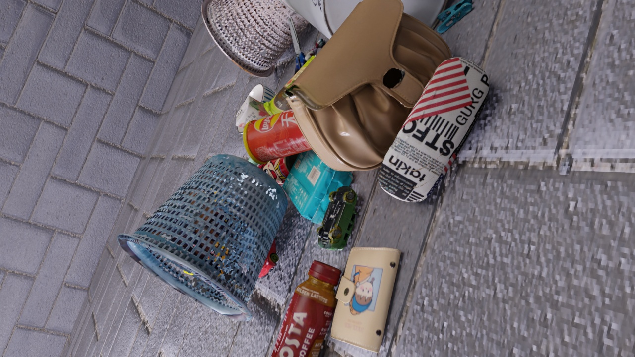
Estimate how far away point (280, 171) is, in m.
0.799
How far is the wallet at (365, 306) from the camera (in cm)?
53.7
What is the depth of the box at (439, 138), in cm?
51.0
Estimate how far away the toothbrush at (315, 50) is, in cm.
86.4
